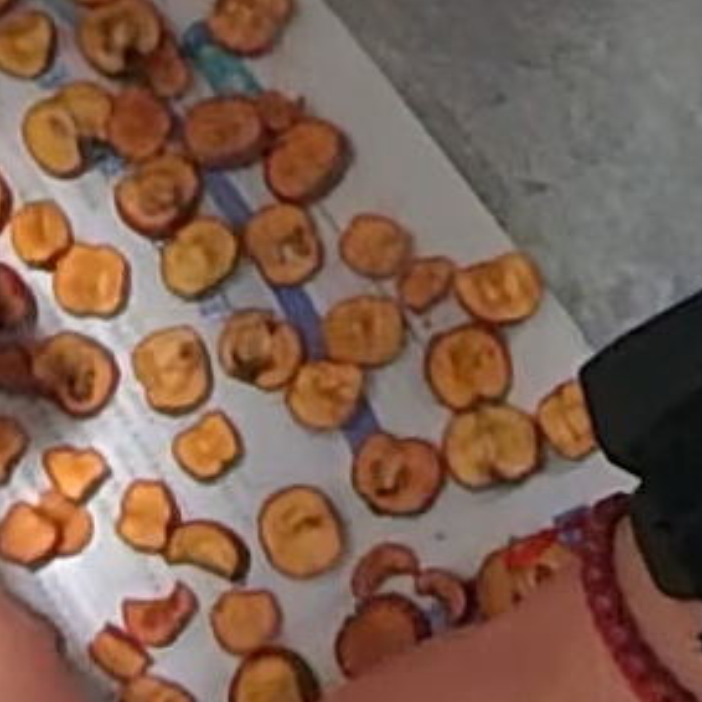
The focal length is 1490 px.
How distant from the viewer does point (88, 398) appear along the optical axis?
15.90 inches

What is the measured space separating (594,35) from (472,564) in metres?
0.153

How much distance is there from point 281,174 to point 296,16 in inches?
1.93

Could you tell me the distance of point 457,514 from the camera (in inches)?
15.28

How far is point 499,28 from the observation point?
421 millimetres

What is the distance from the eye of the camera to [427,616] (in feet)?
1.240

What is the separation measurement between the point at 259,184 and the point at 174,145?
1.05 inches

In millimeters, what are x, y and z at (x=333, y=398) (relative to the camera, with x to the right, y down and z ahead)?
(-4, 12, 393)

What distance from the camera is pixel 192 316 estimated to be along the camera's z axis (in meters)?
0.412

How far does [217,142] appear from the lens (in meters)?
0.416

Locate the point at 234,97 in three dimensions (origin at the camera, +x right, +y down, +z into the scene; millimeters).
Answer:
(-32, -70, 418)

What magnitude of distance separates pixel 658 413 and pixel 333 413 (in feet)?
0.383

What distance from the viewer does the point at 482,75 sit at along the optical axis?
1.372 ft

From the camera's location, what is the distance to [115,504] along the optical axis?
1.310ft

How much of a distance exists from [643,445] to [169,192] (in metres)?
0.172

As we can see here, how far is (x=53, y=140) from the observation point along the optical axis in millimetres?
420

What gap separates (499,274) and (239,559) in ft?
0.327

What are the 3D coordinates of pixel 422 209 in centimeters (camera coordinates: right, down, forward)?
(2.0, -3.9, 40.8)
